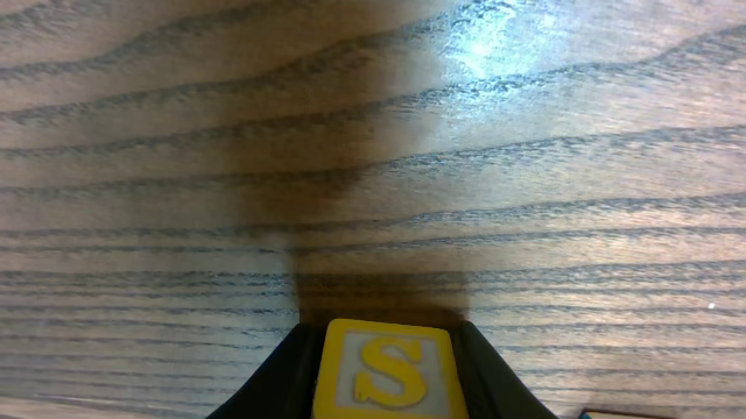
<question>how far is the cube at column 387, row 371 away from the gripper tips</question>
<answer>20 millimeters.</answer>
